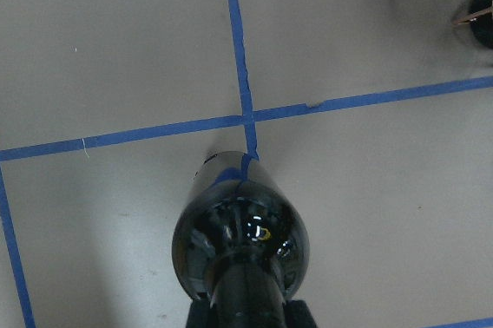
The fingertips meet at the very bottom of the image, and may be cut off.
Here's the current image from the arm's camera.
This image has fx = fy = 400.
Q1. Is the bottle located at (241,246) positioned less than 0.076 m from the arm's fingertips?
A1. Yes

